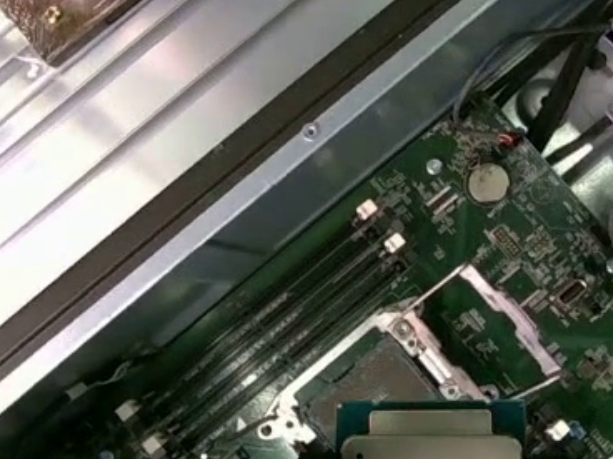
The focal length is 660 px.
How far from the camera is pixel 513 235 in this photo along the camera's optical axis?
31.5 cm

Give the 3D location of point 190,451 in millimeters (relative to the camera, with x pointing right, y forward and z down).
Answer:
(-55, 331, 108)

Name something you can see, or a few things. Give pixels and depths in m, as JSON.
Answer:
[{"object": "cpu cover", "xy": [527, 333], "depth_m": 0.300}]

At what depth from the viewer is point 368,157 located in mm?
302

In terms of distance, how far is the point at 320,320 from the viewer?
32.6cm

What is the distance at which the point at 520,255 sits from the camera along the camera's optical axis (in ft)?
1.028

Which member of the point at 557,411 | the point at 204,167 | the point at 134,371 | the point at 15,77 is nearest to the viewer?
the point at 204,167

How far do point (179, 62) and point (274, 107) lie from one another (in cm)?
21.4

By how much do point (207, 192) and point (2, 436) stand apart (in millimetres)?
154

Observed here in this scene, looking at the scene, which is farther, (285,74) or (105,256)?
(285,74)

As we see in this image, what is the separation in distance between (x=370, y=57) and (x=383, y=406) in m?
0.093

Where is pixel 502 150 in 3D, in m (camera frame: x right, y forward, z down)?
(0.097, 0.318, -0.039)

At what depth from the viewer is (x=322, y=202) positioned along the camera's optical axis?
0.317 meters

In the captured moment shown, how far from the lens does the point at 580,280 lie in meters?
0.299

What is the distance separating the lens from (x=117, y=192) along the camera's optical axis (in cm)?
37.8

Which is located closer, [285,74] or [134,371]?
[134,371]

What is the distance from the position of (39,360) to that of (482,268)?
0.204 metres

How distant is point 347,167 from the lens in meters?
0.290
